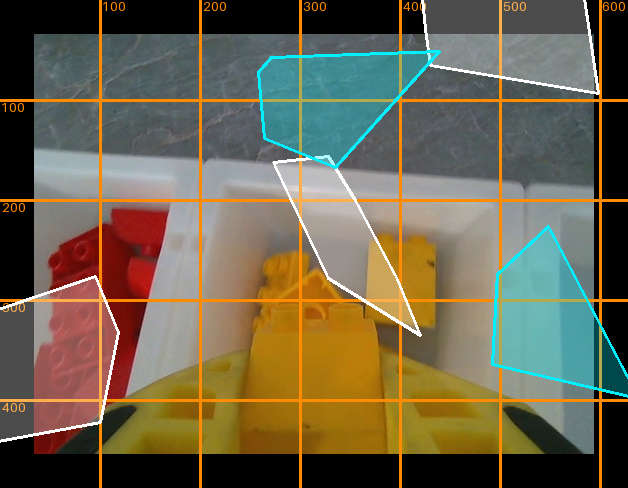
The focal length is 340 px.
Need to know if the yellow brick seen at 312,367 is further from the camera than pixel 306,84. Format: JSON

{"estimate": false}

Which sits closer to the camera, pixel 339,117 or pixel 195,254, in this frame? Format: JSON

{"estimate": "pixel 195,254"}

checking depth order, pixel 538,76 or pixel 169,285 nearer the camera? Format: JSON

{"estimate": "pixel 169,285"}

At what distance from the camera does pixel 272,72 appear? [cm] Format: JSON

{"estimate_cm": 23.8}

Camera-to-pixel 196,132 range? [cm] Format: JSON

{"estimate_cm": 23.4}

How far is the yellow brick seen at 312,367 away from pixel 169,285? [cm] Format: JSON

{"estimate_cm": 7.4}

